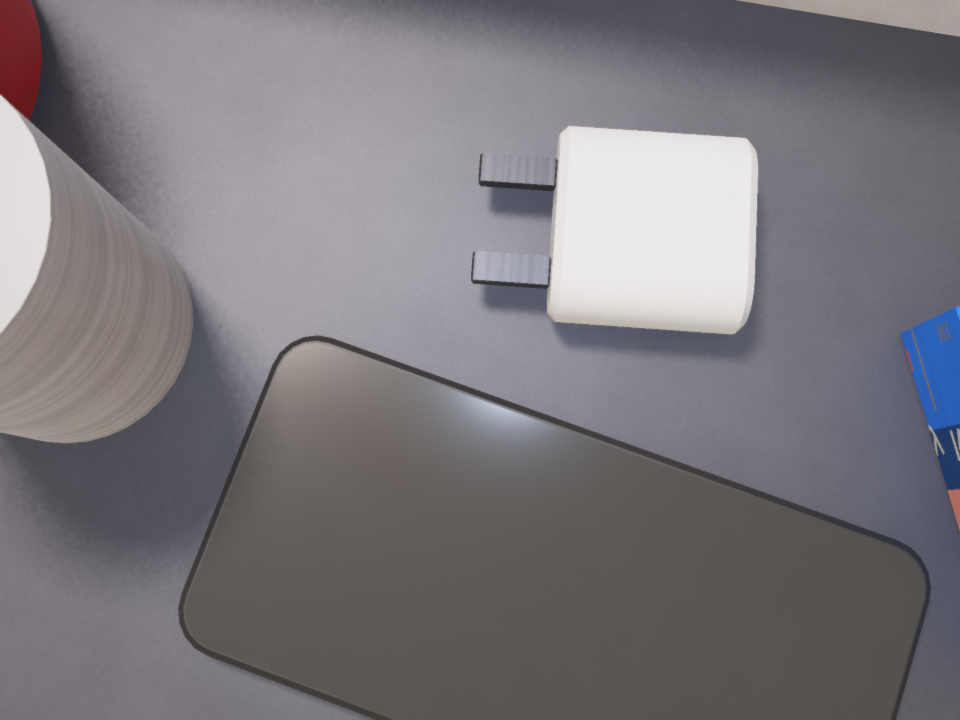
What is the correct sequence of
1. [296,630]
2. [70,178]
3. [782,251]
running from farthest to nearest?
[782,251], [296,630], [70,178]

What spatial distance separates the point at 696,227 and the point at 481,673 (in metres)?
0.101

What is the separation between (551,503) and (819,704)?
0.221 ft

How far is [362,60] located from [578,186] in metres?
0.064

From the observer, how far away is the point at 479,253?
0.731ft

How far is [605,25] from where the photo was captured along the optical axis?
0.244 metres

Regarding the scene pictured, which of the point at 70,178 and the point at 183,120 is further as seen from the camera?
the point at 183,120

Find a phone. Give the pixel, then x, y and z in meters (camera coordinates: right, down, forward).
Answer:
(529, 566), at (0.010, 0.043, 0.216)

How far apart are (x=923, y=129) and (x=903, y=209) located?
20 mm

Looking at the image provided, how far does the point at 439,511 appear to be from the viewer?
218 millimetres

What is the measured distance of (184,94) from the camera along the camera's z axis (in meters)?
0.242

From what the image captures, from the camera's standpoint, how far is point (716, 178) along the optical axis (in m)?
0.217

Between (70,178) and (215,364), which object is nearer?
(70,178)

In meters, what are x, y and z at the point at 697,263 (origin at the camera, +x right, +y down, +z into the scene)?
(0.045, -0.020, 0.214)

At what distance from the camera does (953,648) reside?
0.726ft

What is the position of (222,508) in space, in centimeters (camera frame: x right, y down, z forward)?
(-5.4, 3.1, 21.8)

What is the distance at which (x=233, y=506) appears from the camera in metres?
0.218

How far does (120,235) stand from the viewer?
0.189 meters
